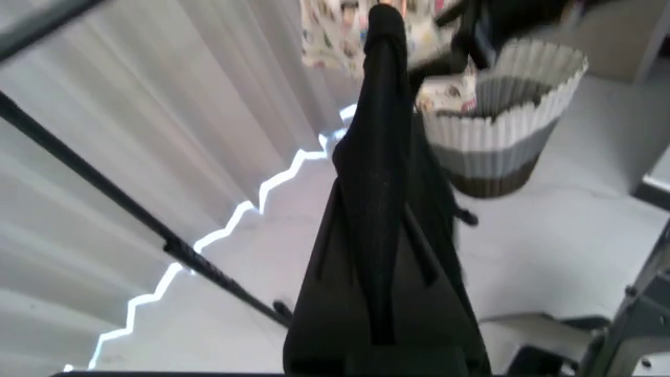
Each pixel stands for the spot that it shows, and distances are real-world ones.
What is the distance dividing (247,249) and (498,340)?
108.0 centimetres

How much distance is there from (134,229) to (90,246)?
0.507ft

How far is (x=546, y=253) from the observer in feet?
3.767

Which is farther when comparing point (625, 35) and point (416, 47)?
point (625, 35)

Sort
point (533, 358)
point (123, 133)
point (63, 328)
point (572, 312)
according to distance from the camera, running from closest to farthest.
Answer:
point (533, 358) < point (572, 312) < point (123, 133) < point (63, 328)

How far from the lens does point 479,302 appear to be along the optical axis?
3.687ft

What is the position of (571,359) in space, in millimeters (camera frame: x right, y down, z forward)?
(532, 381, 759)

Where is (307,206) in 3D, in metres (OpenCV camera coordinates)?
(-0.124, 0.078, 1.593)

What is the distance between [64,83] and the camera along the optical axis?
0.978 metres

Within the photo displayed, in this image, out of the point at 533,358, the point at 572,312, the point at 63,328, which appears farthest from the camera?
the point at 63,328

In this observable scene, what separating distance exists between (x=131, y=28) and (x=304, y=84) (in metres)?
0.707

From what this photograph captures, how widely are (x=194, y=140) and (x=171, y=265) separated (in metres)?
0.604

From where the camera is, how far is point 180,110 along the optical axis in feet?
4.121

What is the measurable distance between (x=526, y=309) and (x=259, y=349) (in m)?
0.927

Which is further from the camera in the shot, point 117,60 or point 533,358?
point 117,60

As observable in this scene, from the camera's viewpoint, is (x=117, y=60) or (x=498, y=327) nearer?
(x=498, y=327)

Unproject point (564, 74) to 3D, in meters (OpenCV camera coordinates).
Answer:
(0.734, -0.367, 1.074)

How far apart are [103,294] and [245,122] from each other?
0.936 meters

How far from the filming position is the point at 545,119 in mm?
1038

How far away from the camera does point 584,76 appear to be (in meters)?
1.524

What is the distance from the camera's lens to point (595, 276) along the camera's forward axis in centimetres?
106.4

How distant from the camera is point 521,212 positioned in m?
1.259

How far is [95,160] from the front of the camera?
1.145 metres
